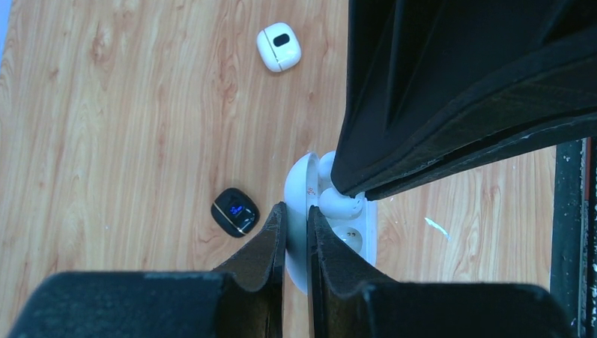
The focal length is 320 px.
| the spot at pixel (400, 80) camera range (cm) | 8.7 |
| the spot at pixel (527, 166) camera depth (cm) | 33.2 |
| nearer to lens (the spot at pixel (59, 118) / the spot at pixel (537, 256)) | spot at pixel (537, 256) |
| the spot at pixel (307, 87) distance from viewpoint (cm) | 38.0 |
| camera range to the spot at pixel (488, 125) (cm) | 6.4 |
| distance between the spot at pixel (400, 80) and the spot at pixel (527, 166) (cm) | 32.4 |
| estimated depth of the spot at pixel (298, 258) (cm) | 13.6 |
